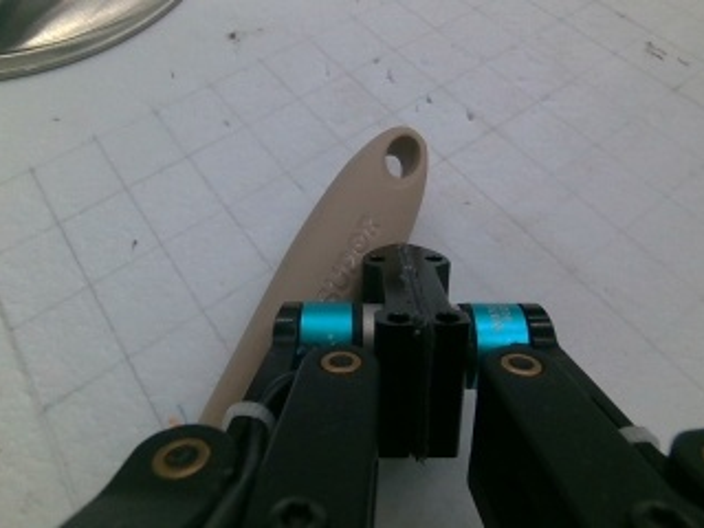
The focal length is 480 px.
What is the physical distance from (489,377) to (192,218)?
0.312 ft

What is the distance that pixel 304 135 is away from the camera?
5.70 inches

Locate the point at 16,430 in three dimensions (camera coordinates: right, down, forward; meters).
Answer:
(-0.073, 0.036, 0.103)

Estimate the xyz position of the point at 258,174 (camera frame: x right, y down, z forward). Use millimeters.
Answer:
(-27, -26, 138)

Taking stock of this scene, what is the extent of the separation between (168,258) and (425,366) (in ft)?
0.27

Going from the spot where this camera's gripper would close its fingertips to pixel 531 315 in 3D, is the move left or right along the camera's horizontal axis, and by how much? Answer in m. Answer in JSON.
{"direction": "right", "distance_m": 0.018}

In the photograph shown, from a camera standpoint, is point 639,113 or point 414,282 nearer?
point 414,282

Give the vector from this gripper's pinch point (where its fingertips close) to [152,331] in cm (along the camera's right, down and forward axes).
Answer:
(-5.8, 0.9, 0.0)

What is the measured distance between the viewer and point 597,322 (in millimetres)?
113

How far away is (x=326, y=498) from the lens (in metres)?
0.04

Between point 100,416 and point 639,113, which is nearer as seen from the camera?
point 100,416

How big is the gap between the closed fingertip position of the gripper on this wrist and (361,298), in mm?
23

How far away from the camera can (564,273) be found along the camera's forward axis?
12.0 cm

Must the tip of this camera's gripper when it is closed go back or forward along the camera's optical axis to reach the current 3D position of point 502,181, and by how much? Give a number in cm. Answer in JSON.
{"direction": "forward", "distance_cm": 2.1}

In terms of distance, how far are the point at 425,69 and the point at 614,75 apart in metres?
0.06

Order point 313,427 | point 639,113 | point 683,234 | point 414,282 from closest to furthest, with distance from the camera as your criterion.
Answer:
point 313,427 → point 414,282 → point 683,234 → point 639,113

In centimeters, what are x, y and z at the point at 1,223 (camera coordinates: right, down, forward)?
(-9.6, -1.1, 13.1)

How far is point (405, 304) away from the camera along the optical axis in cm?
7.3

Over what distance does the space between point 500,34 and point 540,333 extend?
0.443 feet

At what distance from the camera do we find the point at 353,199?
10.1cm

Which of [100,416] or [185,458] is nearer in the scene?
[185,458]

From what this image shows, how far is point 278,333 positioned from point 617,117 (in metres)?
0.13

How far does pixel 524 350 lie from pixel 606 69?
0.14 m

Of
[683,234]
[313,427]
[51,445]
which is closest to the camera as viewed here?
[313,427]

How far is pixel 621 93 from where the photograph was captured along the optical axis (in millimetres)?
152

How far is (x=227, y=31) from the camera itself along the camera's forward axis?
17.1cm

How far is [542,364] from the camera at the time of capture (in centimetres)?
6.3
